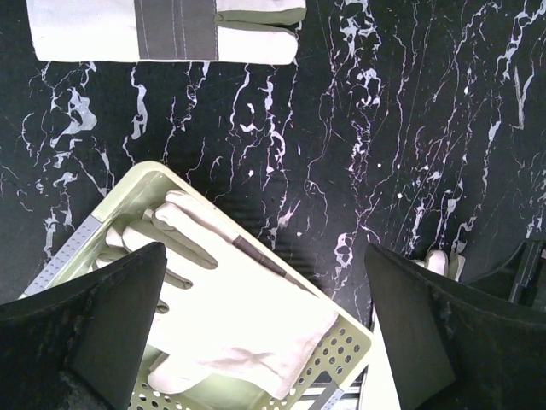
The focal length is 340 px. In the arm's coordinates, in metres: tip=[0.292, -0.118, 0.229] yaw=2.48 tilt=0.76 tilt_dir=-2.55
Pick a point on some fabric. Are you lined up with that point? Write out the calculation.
Fabric: at (82, 30)
Spot straight below the gripper: (209, 194)
Error right in the picture: about -0.110 m
Error up in the picture: about 0.153 m
Picture right, in the arm's axes = (cos(yaw), sin(yaw)) = (cos(2.48), sin(2.48)) = (-0.789, 0.614)
Picture up, in the arm's axes = (-sin(yaw), cos(yaw)) = (-0.614, -0.789)
Move = error right * picture right + error up * picture up = -0.110 * (-0.789, 0.614) + 0.153 * (-0.614, -0.789) = (-0.007, -0.188) m
Goal = tip + move = (0.292, -0.118) + (-0.007, -0.188) = (0.285, -0.306) m
Distance to move = sqrt((-0.007)^2 + (-0.188)^2) = 0.188 m
Lined up (within 0.02 m)? 0.188 >= 0.02, so no
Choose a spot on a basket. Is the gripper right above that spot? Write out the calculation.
Basket: at (339, 354)
Spot straight below the gripper: (209, 194)
Error right in the picture: about 0.128 m
Error up in the picture: about -0.171 m
Picture right, in the arm's axes = (cos(yaw), sin(yaw)) = (cos(2.48), sin(2.48)) = (-0.789, 0.614)
Picture up, in the arm's axes = (-sin(yaw), cos(yaw)) = (-0.614, -0.789)
Move = error right * picture right + error up * picture up = 0.128 * (-0.789, 0.614) + (-0.171) * (-0.614, -0.789) = (0.004, 0.214) m
Goal = tip + move = (0.292, -0.118) + (0.004, 0.214) = (0.296, 0.096) m
Distance to move = sqrt(0.004^2 + 0.214^2) = 0.214 m
Lined up (within 0.02 m)? 0.214 >= 0.02, so no
